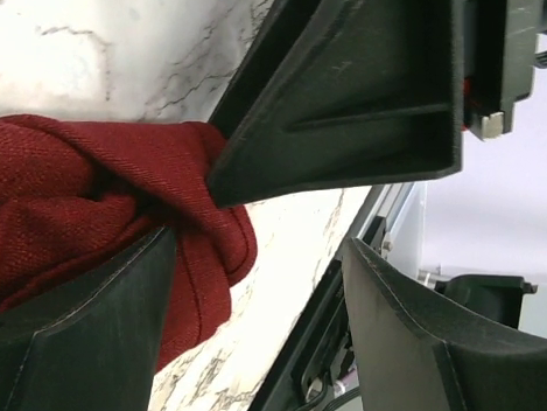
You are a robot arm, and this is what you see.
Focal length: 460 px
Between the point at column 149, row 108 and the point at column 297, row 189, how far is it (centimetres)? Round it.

6 cm

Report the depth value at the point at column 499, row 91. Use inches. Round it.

5 in

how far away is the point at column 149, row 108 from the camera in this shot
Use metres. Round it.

0.16 m

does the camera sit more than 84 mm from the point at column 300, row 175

yes

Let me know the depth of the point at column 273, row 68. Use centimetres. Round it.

17 cm

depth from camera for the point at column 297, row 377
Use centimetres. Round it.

34 cm

